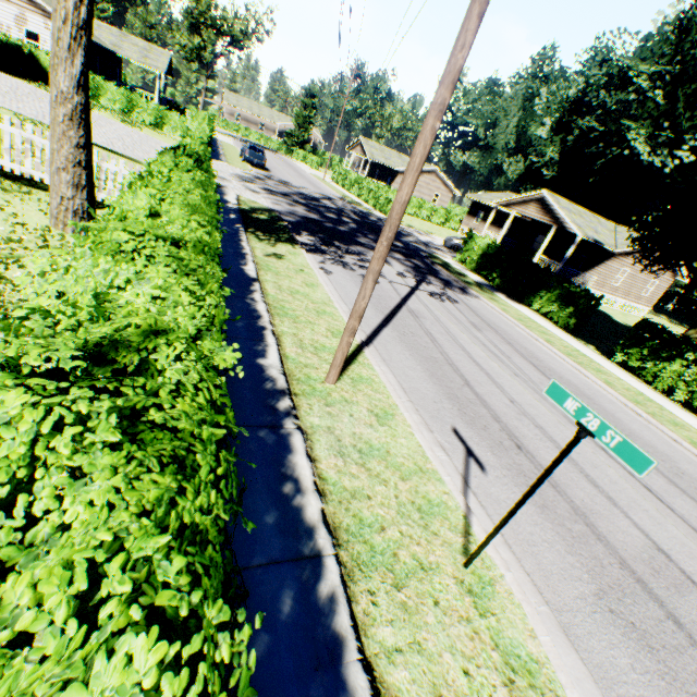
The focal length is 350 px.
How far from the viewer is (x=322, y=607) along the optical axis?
10.1 ft

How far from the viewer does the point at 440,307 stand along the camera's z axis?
510 inches

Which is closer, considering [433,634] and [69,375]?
[69,375]

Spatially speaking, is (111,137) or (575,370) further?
(111,137)

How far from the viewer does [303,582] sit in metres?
3.21

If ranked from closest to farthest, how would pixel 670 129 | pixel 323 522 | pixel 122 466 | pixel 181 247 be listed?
pixel 122 466
pixel 323 522
pixel 181 247
pixel 670 129

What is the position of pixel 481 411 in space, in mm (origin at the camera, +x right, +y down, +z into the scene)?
(2805, 1317, 7328)

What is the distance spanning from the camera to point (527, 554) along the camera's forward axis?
14.8 feet

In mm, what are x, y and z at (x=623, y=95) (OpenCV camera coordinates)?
(8655, -7969, 10969)

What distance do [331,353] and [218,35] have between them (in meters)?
57.9

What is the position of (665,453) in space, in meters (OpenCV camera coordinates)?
(7.93, 2.62, 8.70)

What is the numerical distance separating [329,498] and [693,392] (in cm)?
1489

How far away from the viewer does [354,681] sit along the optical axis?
2.72m

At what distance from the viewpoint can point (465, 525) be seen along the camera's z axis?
4.42 m

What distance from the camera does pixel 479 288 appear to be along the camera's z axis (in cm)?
1836

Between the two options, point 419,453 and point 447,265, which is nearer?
point 419,453

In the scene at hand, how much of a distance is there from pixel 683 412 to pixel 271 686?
49.8 ft

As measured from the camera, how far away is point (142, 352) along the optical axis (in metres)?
2.34

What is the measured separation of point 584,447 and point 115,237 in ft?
29.6

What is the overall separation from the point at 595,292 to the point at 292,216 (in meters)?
28.1

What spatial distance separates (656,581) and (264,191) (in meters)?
23.3

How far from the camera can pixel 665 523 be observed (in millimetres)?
6129

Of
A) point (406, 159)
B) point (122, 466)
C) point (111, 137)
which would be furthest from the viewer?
point (406, 159)
